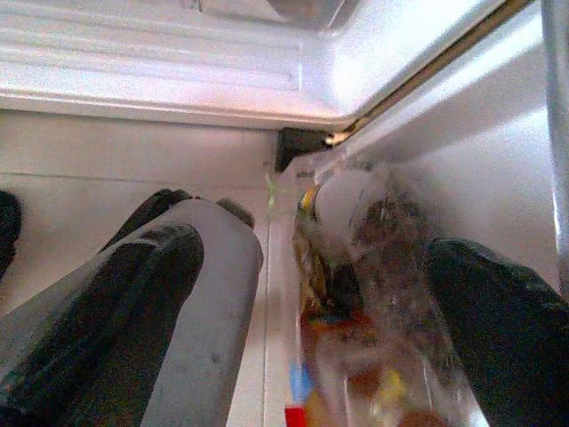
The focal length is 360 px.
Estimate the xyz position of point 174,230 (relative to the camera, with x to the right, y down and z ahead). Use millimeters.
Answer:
(-28, 5, 91)

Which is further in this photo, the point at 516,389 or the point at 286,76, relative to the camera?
the point at 286,76

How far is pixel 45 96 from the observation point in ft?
1.543

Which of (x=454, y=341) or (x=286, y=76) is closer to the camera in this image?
(x=454, y=341)

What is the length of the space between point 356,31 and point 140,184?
1.262ft

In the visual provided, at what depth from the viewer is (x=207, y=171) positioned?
58.3 cm

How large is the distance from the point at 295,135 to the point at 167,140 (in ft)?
0.671

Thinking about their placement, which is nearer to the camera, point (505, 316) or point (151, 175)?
point (505, 316)

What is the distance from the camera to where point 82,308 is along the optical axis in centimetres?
6.1

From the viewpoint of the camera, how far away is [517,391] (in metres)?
0.069

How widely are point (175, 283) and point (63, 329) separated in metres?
0.031

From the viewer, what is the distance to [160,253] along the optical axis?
0.077 meters

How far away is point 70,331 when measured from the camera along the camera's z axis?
0.058 meters

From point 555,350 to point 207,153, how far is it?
0.562 metres

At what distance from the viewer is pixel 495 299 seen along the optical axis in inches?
2.92

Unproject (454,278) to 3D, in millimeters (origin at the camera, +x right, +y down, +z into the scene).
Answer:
(41, 17, 87)

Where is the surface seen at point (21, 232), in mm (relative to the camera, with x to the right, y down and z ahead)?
(-380, 34, 521)

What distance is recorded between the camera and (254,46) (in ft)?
1.705

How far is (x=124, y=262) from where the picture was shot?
0.072m

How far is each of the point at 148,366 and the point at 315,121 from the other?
20.04 inches

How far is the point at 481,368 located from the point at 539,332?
0.019m
